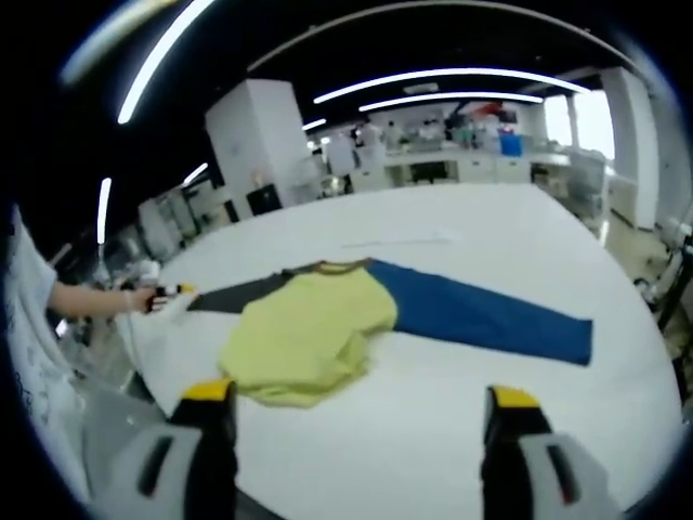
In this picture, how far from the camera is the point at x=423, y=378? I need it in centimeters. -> Approximately 24.4 centimeters.
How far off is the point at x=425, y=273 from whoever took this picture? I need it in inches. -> Approximately 16.4 inches.
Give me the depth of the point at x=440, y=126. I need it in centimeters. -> Approximately 495.4 centimeters.
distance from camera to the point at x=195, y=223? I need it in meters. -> Approximately 4.957 meters.
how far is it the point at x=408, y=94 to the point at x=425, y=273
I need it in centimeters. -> Approximately 684.3 centimeters.
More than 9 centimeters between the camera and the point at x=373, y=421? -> Yes.
